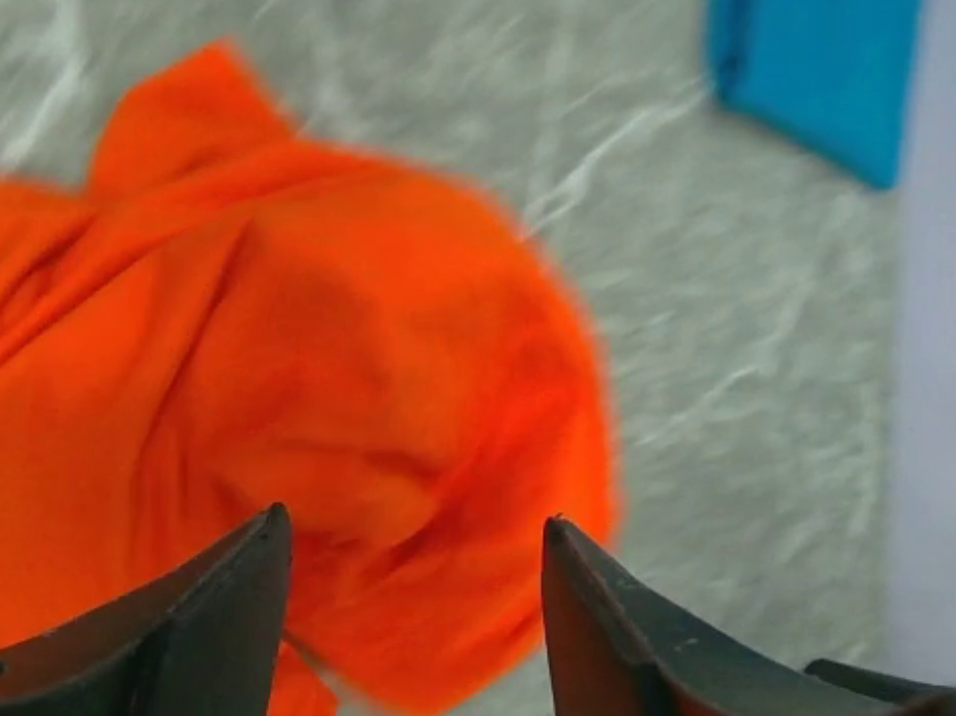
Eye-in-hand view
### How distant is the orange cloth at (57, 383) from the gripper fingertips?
17cm

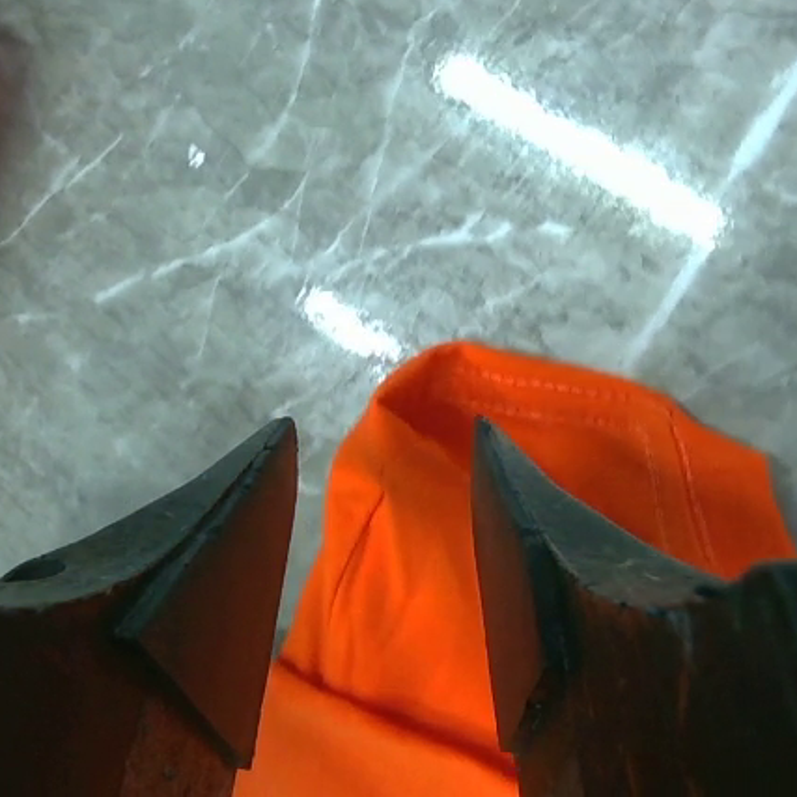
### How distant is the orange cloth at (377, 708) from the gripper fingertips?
9cm

